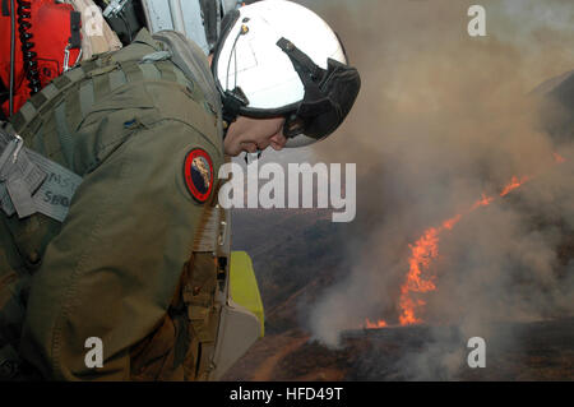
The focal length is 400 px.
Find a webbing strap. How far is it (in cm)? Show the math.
Location: (46, 98)
Edge pixels: (14, 126), (80, 68)
Size in pixels = sqrt((80 - 14)**2 + (126 - 68)**2) = 88 px
True size ~ 17.5 cm
Depth = focal length * true size / size in pixels = 400 * 17.5 / 88 = 79.5 cm
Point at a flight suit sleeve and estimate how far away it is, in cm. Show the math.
Location: (117, 255)
Edge pixels: (54, 378), (184, 125)
Size in pixels = sqrt((184 - 54)**2 + (378 - 125)**2) = 284 px
True size ~ 44.0 cm
Depth = focal length * true size / size in pixels = 400 * 44.0 / 284 = 62.0 cm
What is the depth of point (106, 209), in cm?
60.7
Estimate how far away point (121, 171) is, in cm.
61.8
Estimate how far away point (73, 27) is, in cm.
108.2
